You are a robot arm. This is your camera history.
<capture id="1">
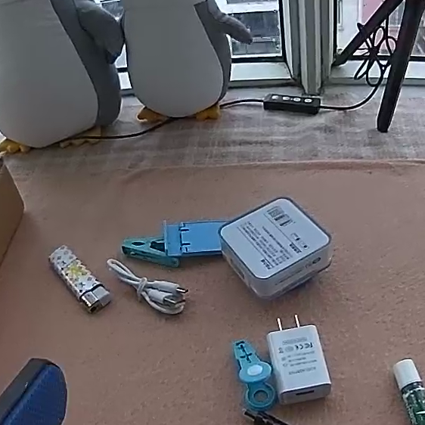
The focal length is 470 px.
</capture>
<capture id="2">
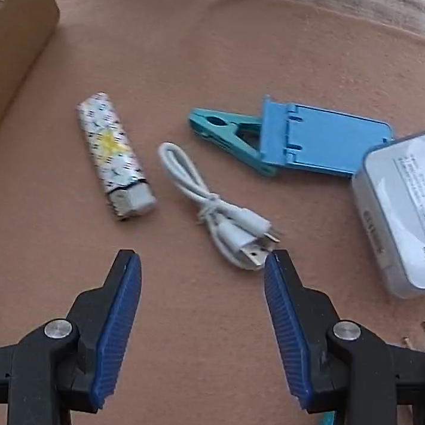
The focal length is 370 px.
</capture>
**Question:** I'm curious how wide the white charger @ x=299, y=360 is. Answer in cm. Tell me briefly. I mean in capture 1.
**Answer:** A gripper closing on the white charger @ x=299, y=360 needs an opening of about 3.6 centimetres.

